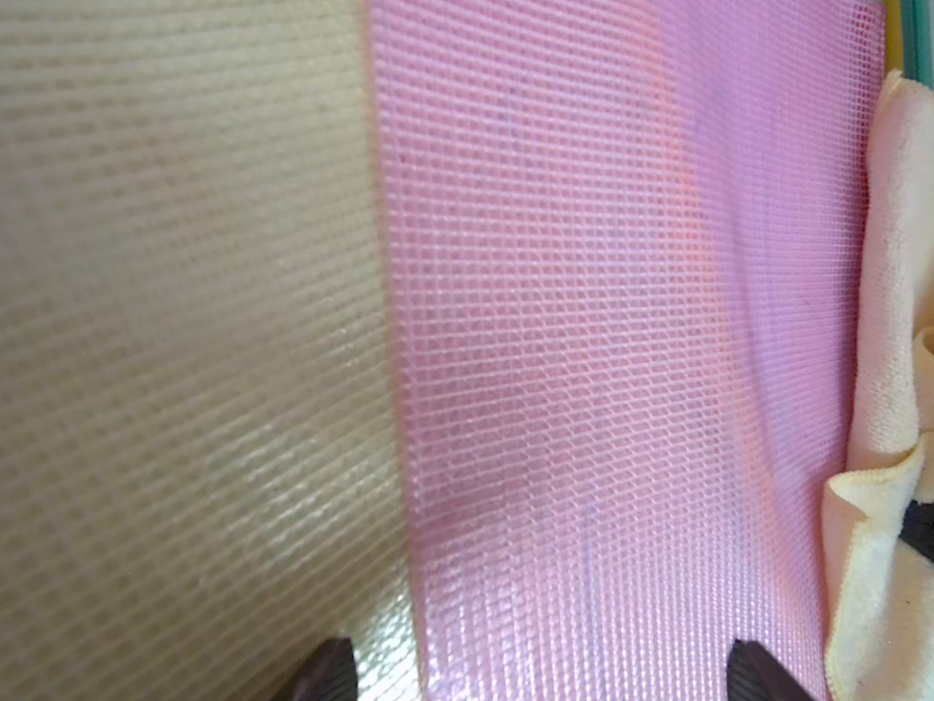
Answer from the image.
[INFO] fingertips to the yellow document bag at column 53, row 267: 93 mm.
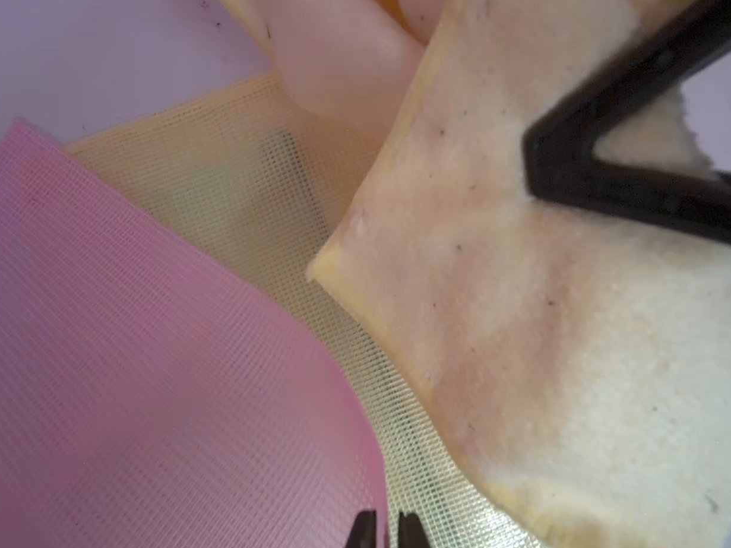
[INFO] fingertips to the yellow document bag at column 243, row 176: 203 mm.
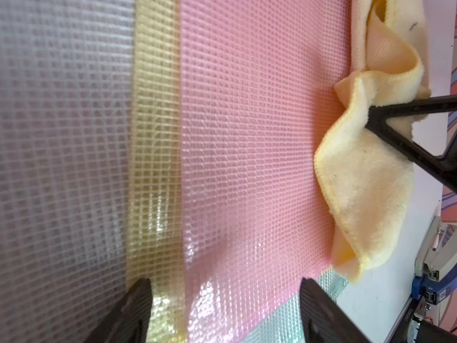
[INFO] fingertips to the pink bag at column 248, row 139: 67 mm.
